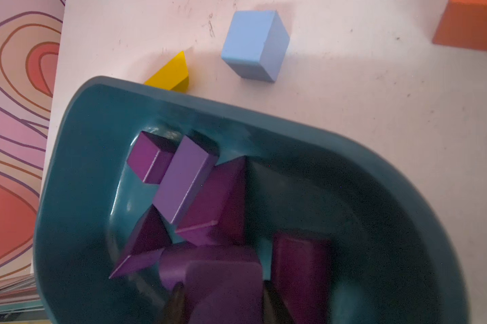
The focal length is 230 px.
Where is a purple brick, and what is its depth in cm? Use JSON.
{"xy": [193, 161], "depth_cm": 17.4}
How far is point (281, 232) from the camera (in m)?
0.124
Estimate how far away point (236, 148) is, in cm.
16.7
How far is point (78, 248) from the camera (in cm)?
20.9
